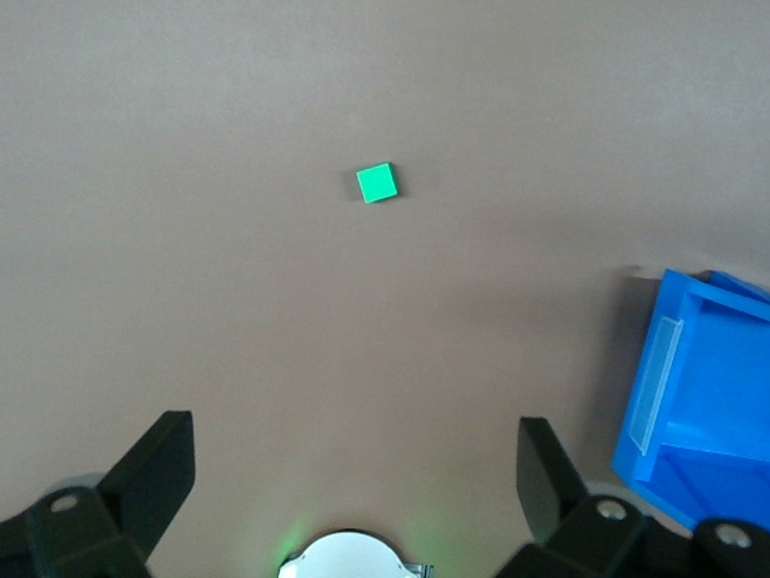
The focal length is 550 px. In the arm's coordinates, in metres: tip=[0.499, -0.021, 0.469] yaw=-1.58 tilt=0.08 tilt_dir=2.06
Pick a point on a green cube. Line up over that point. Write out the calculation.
Green cube: pixel (375, 181)
Where the gripper would land: (410, 246)
Error right in the picture ~ -0.034 m
Error up in the picture ~ 0.075 m
Picture right, in the arm's axes = (cos(yaw), sin(yaw)) = (cos(-1.58), sin(-1.58)) = (-0.009, -1.000)
Picture up, in the arm's axes = (-sin(yaw), cos(yaw)) = (1.000, -0.009)
Move = error right * picture right + error up * picture up = -0.034 * (-0.009, -1.000) + 0.075 * (1.000, -0.009) = (0.075, 0.033) m
Goal = tip + move = (0.499, -0.021) + (0.075, 0.033) = (0.574, 0.012) m
Length of the move = sqrt(0.075**2 + 0.033**2) = 0.082 m
Already lined up (within 0.02 m)? 0.082 >= 0.02, so no
